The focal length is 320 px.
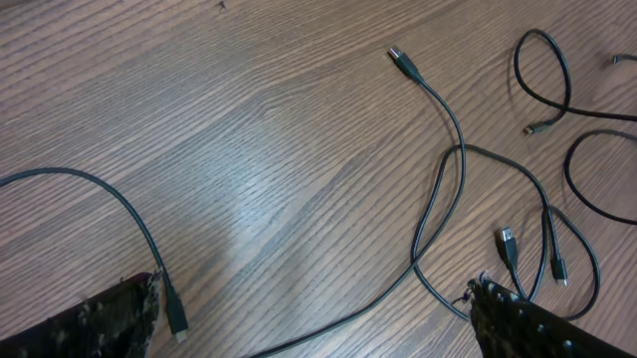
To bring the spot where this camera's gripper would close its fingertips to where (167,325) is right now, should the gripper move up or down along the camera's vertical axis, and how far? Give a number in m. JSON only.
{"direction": "down", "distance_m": 0.082}

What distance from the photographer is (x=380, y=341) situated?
302mm

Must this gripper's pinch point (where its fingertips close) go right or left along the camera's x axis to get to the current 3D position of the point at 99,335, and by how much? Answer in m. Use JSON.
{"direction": "left", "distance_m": 0.048}

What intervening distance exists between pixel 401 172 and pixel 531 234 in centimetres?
18.1

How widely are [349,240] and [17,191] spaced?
268 millimetres

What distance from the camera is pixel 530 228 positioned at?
0.374 m

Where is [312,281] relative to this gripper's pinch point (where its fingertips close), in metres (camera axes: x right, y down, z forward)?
(-0.006, 0.059, 0.197)

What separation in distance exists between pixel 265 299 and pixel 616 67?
1.902ft

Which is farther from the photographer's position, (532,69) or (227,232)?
(532,69)

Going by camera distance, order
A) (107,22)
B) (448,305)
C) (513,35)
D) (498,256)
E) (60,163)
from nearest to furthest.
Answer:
(60,163)
(107,22)
(448,305)
(498,256)
(513,35)

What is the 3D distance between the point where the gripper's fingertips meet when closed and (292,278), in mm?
202

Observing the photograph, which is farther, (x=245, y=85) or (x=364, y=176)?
(x=364, y=176)

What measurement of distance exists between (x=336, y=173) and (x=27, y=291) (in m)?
0.258

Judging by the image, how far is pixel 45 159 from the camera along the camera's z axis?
0.247 metres

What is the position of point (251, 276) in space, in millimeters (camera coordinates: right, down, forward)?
(-59, 84, 278)

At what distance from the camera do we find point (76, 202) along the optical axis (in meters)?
0.249

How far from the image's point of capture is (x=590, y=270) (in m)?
0.392

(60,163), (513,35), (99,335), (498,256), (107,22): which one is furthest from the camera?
(513,35)

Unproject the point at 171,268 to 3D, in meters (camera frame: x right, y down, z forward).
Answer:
(-0.120, 0.073, 0.261)

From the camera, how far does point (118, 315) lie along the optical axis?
0.254 feet

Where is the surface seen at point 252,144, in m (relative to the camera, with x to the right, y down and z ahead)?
(-0.061, -0.032, 0.296)

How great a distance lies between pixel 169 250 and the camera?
10.35 inches

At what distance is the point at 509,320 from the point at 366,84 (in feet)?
0.967

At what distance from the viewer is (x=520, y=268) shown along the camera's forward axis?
36.2 centimetres

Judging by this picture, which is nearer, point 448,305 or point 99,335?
point 99,335

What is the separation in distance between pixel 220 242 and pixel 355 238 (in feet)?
0.408

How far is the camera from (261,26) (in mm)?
316
